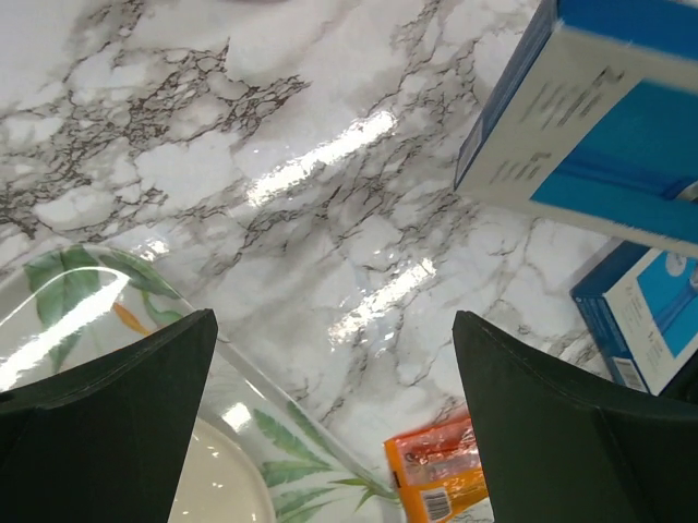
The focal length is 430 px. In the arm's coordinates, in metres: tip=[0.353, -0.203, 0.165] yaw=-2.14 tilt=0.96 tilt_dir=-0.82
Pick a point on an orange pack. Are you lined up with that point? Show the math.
Orange pack: pixel (434, 460)
Going straight down, the gripper lands at: (268, 303)
Error right in the image ~ 0.121 m
Error up in the image ~ -0.117 m
Image right, in the arm's axes = (cos(yaw), sin(yaw)) = (cos(-2.14), sin(-2.14)) = (-0.539, -0.842)
Image up, in the arm's axes = (-sin(yaw), cos(yaw)) = (0.842, -0.539)
Move = error right * image right + error up * image up = 0.121 * (-0.539, -0.842) + (-0.117) * (0.842, -0.539) = (-0.164, -0.039) m
Goal = tip + move = (0.353, -0.203) + (-0.164, -0.039) = (0.189, -0.242) m
Length of the move = sqrt((-0.164)**2 + (-0.039)**2) = 0.169 m
Lined up (within 0.02 m)? 0.169 >= 0.02, so no
